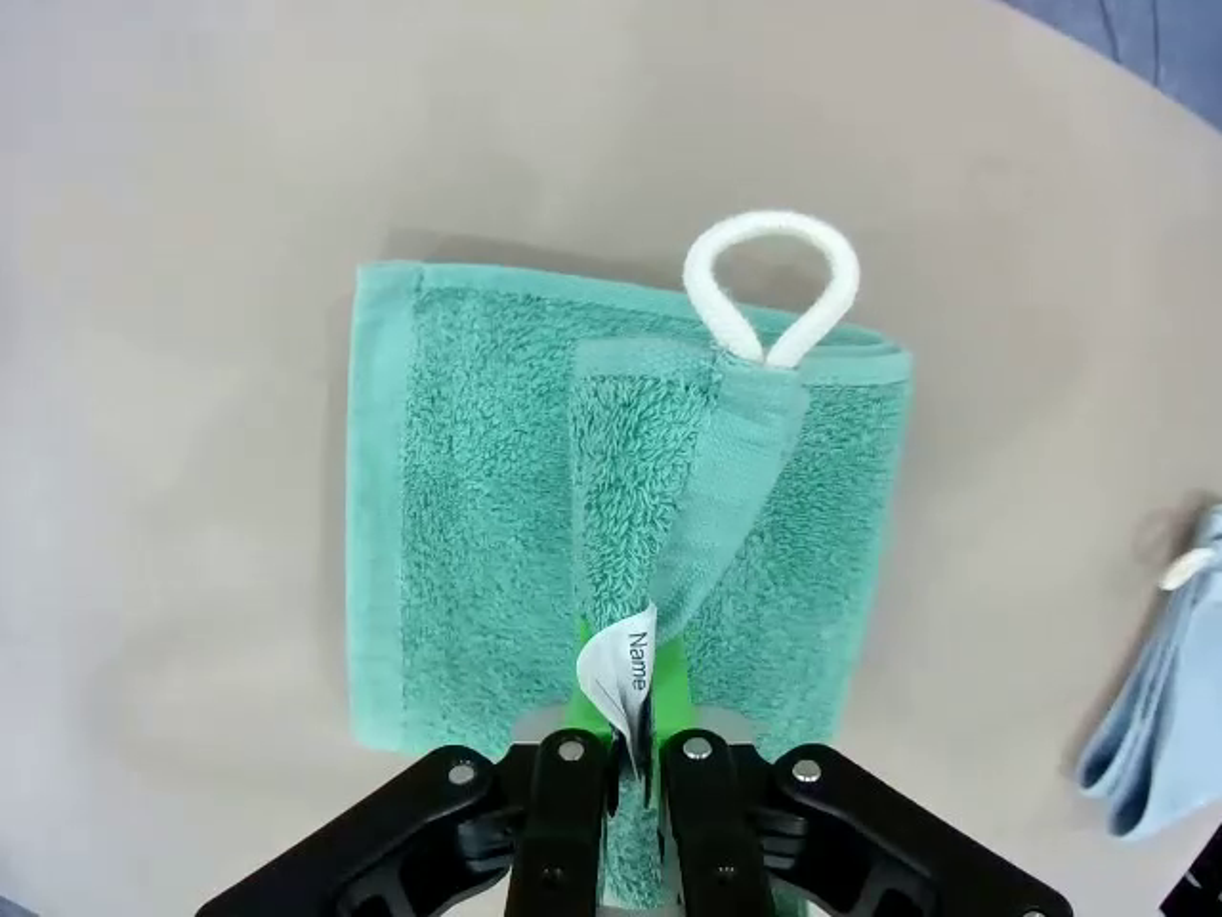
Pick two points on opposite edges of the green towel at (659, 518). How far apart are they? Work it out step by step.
Actual span ~ 16.5 cm
Opposite edges: (348, 504), (882, 529)
Apparent span = sqrt((882 - 348)**2 + (529 - 504)**2) = 535 px
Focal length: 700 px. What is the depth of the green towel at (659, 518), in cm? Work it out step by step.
Distance from the camera = focal length * actual span / apparent span = 700 * 16.5 / 535 = 21.6 cm
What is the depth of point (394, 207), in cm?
19.3
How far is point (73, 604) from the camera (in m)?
0.23
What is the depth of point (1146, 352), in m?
0.22
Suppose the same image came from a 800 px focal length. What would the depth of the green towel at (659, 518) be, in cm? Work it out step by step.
Distance from the camera = focal length * actual span / apparent span = 800 * 16.5 / 535 = 24.7 cm
